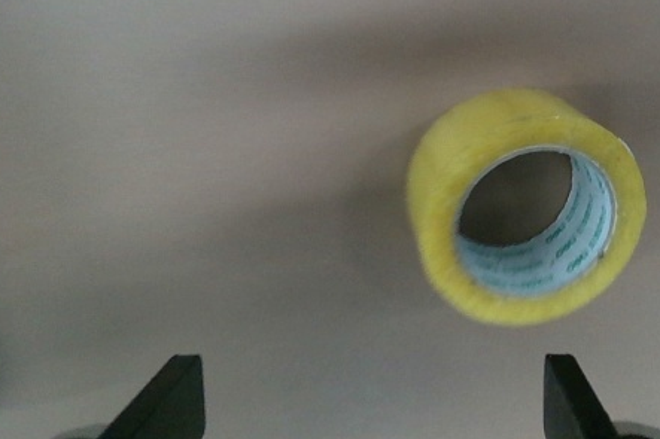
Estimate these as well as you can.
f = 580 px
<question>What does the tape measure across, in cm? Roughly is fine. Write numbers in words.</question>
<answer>Eleven centimetres</answer>
